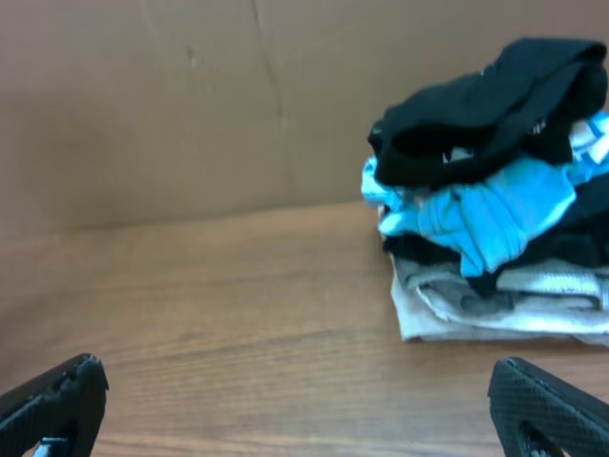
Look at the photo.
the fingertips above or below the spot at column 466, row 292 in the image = Below.
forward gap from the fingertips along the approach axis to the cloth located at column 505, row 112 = 24.8 centimeters.
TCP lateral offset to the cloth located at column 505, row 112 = 15.6 centimeters right.
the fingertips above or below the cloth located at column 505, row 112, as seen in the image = Below.
